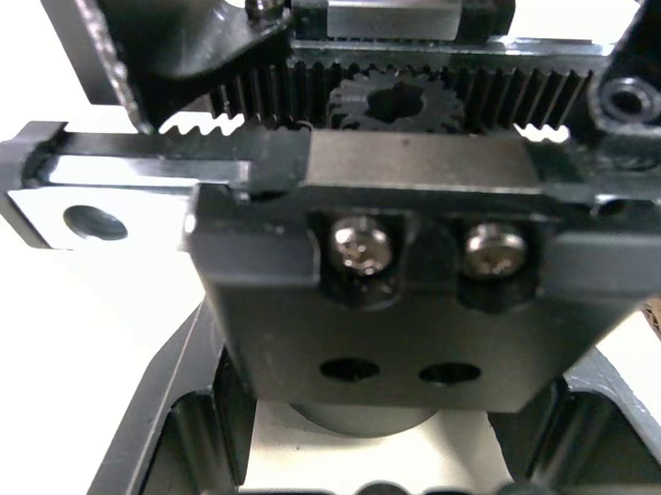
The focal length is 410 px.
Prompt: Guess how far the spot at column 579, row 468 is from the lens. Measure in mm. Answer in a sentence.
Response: That's 68 millimetres.

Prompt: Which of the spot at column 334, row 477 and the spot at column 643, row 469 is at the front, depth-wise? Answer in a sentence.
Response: It's the spot at column 643, row 469.

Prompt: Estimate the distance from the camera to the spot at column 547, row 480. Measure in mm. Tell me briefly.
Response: About 74 millimetres from the camera.

